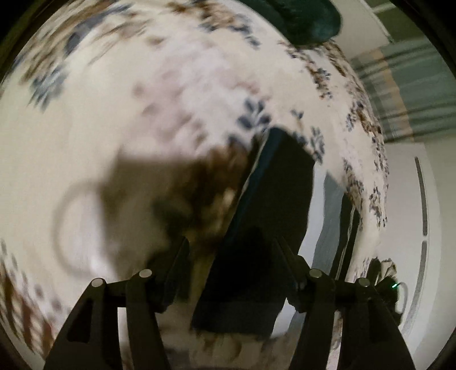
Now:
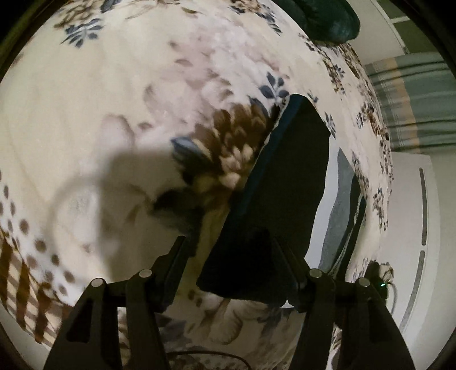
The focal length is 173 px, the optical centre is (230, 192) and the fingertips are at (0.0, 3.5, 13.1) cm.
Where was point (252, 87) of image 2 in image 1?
[229, 122]
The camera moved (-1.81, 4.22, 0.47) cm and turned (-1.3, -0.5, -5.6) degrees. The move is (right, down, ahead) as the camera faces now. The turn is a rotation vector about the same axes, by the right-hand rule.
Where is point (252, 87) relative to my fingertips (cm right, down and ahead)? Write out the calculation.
In image 1: (229, 122)
Lens distortion: too large to triangulate
Depth ≈ 17.8 cm
Right of the camera ≈ 2.7 cm
Down from the camera ≈ -12.4 cm
From the fingertips = (right, down, depth) - fingertips = (2.7, -12.4, 17.8) - (0.0, 3.5, 13.1) = (2.7, -15.9, 4.7) cm
Between the fingers? no
